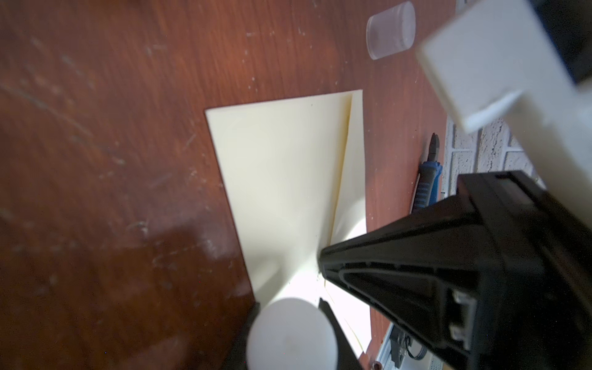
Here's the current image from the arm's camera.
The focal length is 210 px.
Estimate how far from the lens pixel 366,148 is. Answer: It's 16.5 cm away.
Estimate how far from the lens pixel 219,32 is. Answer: It's 7.0 cm away.
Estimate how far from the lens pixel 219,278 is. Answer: It's 8.1 cm away.
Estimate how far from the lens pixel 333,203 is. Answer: It's 13.5 cm away.
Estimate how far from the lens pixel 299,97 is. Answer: It's 10.2 cm away.
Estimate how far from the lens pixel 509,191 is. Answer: It's 9.6 cm away.
